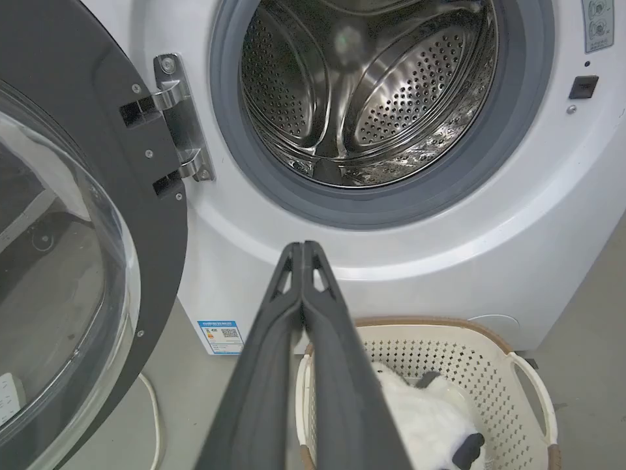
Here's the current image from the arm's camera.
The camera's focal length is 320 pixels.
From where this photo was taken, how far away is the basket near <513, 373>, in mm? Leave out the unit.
444
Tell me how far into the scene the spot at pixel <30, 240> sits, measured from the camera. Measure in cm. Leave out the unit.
24.7
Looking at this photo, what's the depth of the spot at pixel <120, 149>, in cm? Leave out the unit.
26.9
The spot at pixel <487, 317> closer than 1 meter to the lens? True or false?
True.
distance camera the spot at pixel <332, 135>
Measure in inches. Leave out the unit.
27.9
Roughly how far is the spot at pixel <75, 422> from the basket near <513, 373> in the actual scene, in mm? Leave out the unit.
505
